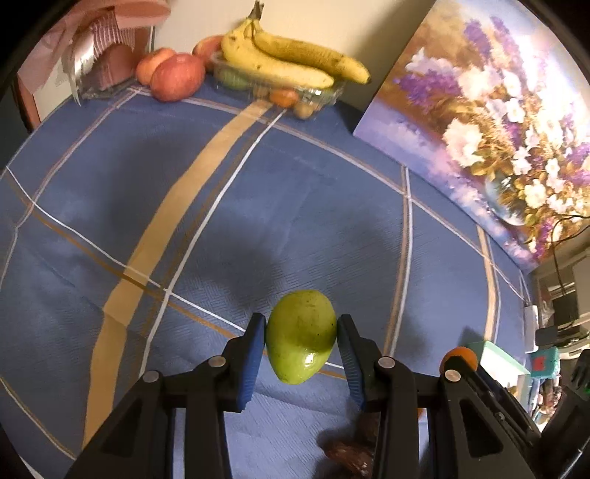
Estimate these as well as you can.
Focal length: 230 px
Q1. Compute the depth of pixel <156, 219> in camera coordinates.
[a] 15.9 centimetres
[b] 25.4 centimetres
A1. a

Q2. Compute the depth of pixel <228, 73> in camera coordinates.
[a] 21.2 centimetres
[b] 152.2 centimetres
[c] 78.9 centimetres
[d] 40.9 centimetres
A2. a

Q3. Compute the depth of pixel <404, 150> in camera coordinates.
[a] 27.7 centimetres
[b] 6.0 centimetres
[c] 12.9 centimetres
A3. a

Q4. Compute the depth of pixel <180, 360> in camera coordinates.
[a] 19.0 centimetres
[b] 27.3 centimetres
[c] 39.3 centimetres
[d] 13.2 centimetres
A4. d

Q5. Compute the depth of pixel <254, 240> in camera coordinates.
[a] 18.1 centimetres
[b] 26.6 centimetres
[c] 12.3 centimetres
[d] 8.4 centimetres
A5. a

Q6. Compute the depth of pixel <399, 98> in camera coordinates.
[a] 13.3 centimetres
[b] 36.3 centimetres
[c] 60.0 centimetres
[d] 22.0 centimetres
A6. d

